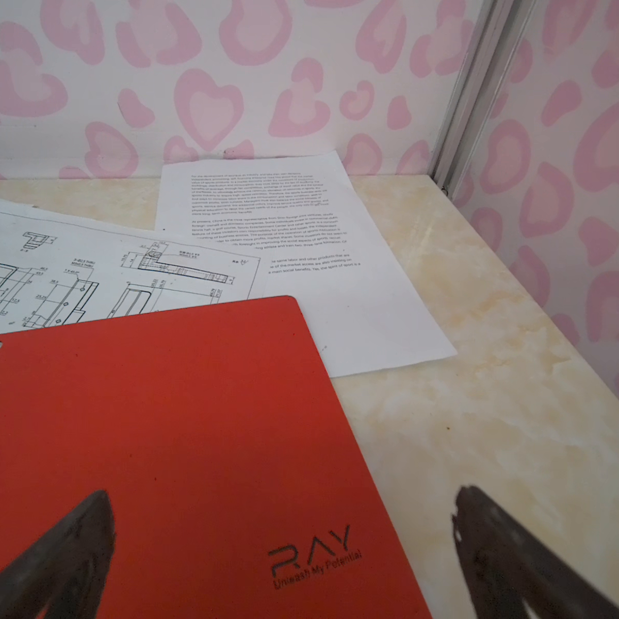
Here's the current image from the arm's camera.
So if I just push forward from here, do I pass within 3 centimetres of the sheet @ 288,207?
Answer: Yes.
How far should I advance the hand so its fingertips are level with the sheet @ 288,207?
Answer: Approx. 11.9 inches.
